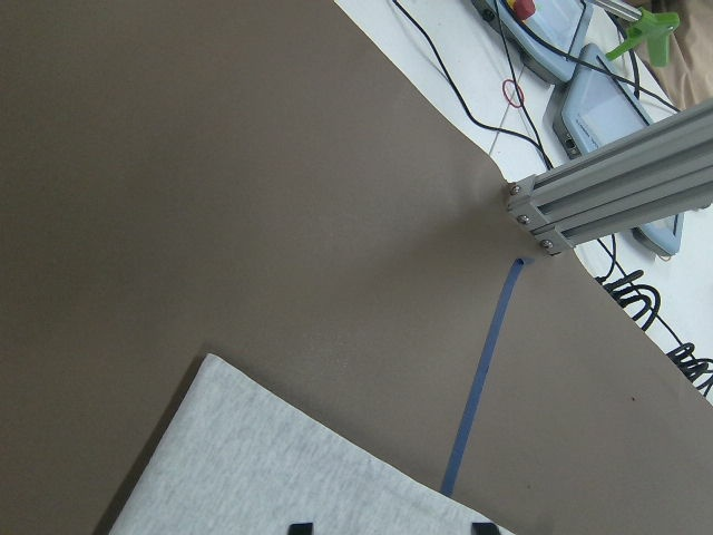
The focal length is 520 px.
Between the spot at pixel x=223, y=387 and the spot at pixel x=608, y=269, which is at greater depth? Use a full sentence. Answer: Comparing how far the spot at pixel x=223, y=387 and the spot at pixel x=608, y=269 are from the camera, the farther is the spot at pixel x=608, y=269.
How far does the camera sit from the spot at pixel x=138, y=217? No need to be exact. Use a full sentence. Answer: The spot at pixel x=138, y=217 sits 257 millimetres from the camera.
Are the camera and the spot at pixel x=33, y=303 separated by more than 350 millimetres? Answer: Nope
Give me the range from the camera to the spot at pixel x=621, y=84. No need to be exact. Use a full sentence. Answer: The distance from the camera to the spot at pixel x=621, y=84 comes out to 833 millimetres.
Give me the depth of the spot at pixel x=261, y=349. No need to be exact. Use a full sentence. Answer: By my estimate, the spot at pixel x=261, y=349 is 277 millimetres from the camera.
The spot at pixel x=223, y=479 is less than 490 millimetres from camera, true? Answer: Yep
